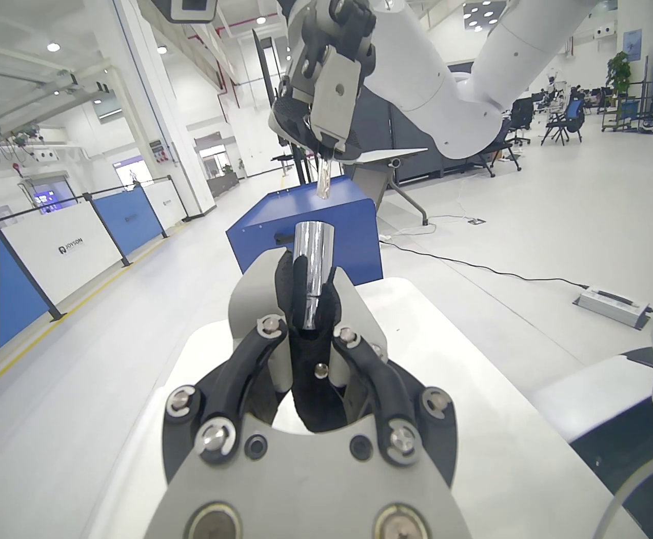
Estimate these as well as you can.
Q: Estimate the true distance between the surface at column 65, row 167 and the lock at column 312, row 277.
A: Around 703.8 cm, point to point.
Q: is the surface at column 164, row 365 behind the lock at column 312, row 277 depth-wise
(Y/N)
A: Y
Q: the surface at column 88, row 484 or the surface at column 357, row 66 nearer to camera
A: Closer: the surface at column 357, row 66
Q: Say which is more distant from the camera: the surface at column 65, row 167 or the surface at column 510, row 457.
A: The surface at column 65, row 167 is more distant.
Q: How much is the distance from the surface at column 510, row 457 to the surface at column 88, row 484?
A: About 147.8 cm, straight-line.
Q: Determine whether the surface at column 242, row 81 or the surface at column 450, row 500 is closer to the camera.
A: The surface at column 450, row 500 is closest.
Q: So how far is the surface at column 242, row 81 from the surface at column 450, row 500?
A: They're about 824.1 cm apart.
